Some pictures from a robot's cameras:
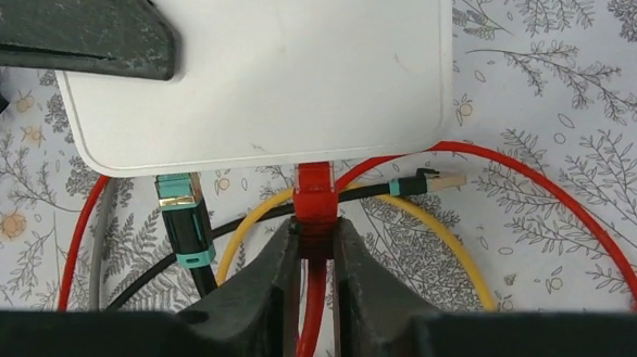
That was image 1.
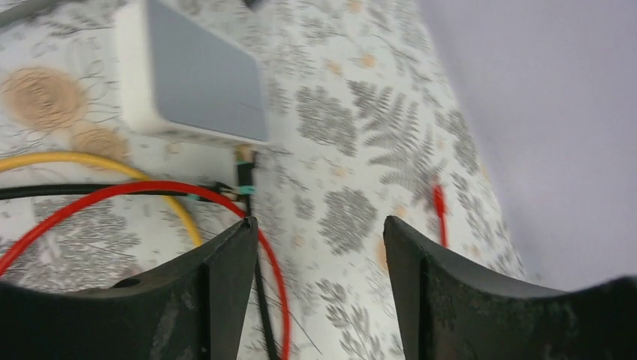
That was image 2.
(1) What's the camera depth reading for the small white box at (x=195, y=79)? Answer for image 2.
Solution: Around 18.0 centimeters.
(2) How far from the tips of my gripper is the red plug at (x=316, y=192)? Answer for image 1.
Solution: 1.8 centimeters from the fingertips.
